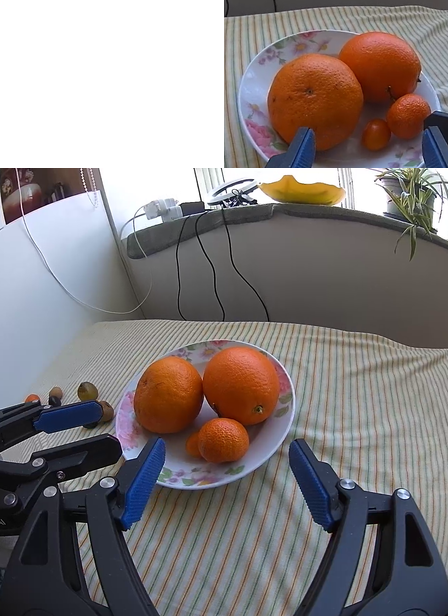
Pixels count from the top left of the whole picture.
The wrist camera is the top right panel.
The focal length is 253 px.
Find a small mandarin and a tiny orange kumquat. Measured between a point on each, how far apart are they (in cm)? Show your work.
Small mandarin: at (409, 115), depth ≈ 19.1 cm
Tiny orange kumquat: at (376, 133), depth ≈ 20.1 cm
Gap across the image ≈ 3.0 cm
Depth gap = 20.1 - 19.1 = 1.0 cm
Distance = √(gap across the image² + depth gap²) = √(3.0² + 1.0²) = 3.2 cm
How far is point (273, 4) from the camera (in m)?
0.507
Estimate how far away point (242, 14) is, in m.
0.471
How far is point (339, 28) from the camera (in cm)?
34.0
